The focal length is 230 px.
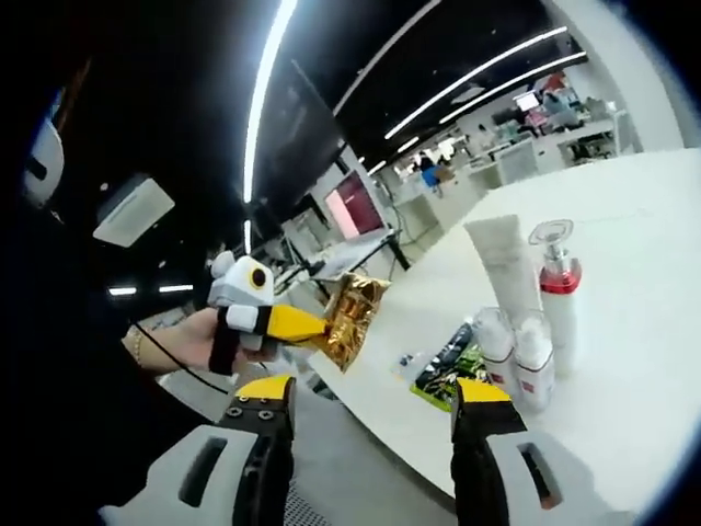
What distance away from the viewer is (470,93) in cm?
349.1

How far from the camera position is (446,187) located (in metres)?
2.67

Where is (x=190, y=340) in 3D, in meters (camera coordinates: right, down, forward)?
(-0.211, 0.080, 0.213)

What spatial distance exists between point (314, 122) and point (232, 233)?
4.81 metres

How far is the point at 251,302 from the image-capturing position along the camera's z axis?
0.792 ft

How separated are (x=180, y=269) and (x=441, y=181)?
18.247 ft

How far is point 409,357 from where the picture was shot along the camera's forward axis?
371mm

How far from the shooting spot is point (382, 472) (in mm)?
207

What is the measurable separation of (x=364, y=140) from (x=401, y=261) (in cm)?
479.9

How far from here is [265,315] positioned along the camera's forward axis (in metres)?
0.18

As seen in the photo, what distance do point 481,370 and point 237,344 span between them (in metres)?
0.29

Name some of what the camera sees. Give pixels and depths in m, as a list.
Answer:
- red collar [561, 282]: 0.134 m
- white tube [497, 261]: 0.184 m

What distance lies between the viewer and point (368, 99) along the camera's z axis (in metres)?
3.21

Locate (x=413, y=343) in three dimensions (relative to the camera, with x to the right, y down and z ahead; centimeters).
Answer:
(8.8, 12.5, 40.0)

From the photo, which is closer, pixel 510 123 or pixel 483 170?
pixel 483 170

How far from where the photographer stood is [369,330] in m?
0.54

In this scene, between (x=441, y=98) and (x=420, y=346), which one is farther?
(x=441, y=98)

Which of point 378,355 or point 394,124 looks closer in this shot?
point 378,355
